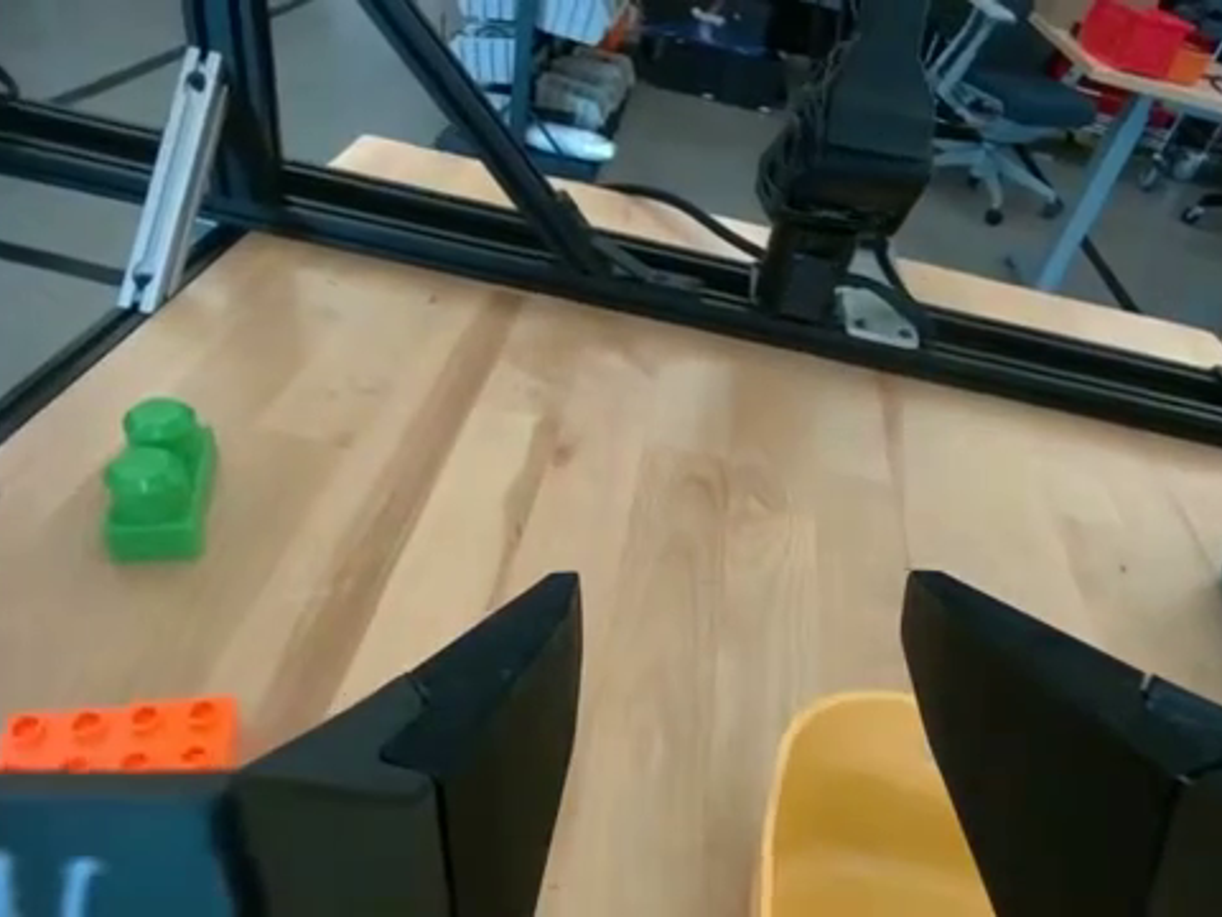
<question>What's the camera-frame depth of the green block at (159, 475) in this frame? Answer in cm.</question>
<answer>30.5</answer>
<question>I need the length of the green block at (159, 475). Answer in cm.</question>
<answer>6.4</answer>
